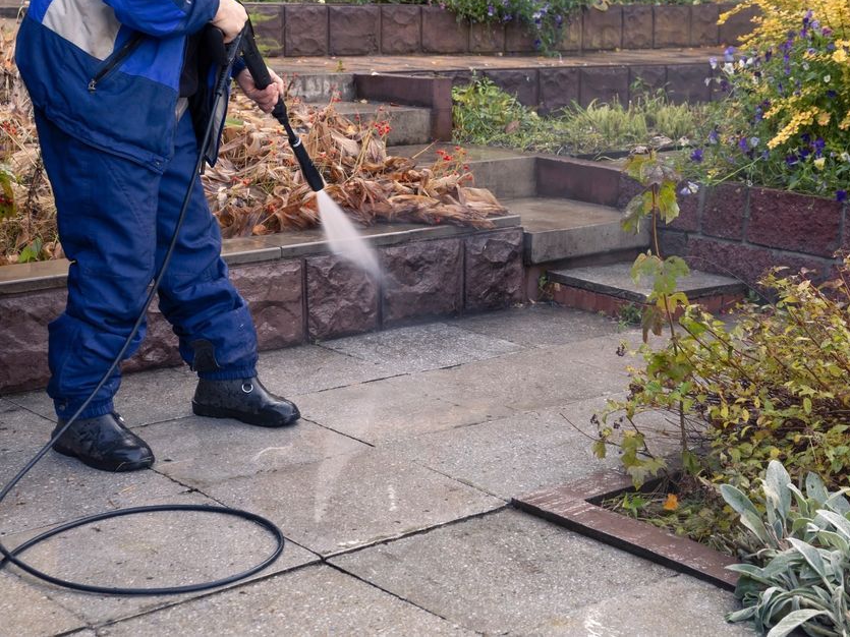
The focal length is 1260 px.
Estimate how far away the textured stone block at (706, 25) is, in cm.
1103.1
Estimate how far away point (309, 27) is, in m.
8.336
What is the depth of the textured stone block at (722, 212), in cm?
596.9
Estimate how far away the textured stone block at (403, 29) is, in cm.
873.4
